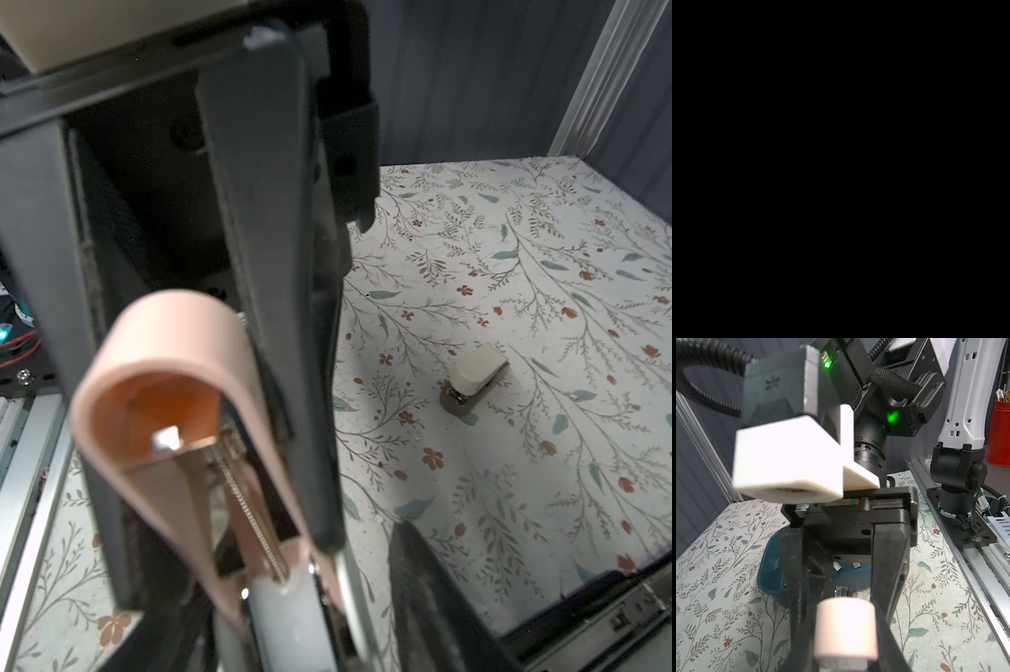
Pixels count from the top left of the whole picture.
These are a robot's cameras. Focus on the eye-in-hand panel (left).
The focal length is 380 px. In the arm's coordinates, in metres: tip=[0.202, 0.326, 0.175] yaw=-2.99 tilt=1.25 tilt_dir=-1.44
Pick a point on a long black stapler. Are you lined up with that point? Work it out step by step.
Long black stapler: pixel (666, 573)
Spot straight below the gripper: (307, 542)
Error right in the image ≈ 0.215 m
Error up in the image ≈ 0.026 m (measured parallel to the ground, though from here the point appears below the landing spot)
Image right, in the arm's axes = (cos(yaw), sin(yaw)) = (cos(-2.99), sin(-2.99)) = (-0.989, -0.151)
Image up, in the arm's axes = (-sin(yaw), cos(yaw)) = (0.151, -0.989)
Move = error right × image right + error up × image up = 0.215 × (-0.989, -0.151) + 0.026 × (0.151, -0.989) = (-0.209, -0.058) m
Goal = tip + move = (0.202, 0.326) + (-0.209, -0.058) = (-0.007, 0.268) m
Length of the move = √((-0.209)² + (-0.058)²) = 0.217 m
Lined up (within 0.02 m)? 0.217 ≥ 0.02, so no
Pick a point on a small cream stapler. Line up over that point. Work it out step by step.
Small cream stapler: pixel (474, 373)
Spot straight below the gripper: (307, 542)
Error right in the image ≈ 0.136 m
Error up in the image ≈ 0.151 m
Image right, in the arm's axes = (cos(yaw), sin(yaw)) = (cos(-2.99), sin(-2.99)) = (-0.989, -0.151)
Image up, in the arm's axes = (-sin(yaw), cos(yaw)) = (0.151, -0.989)
Move = error right × image right + error up × image up = 0.136 × (-0.989, -0.151) + 0.151 × (0.151, -0.989) = (-0.112, -0.170) m
Goal = tip + move = (0.202, 0.326) + (-0.112, -0.170) = (0.090, 0.156) m
Length of the move = √((-0.112)² + (-0.170)²) = 0.204 m
Lined up before the move (within 0.02 m)? 0.204 ≥ 0.02, so no
